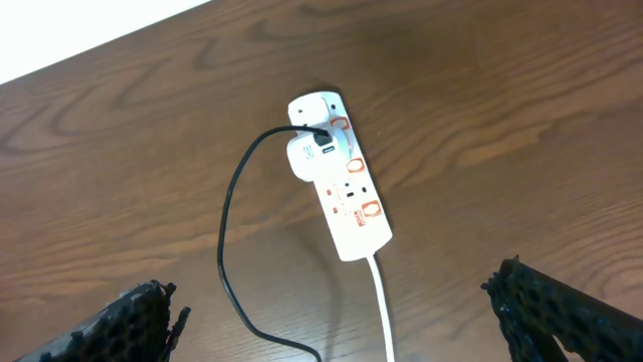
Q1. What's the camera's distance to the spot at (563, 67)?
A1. 39.2cm

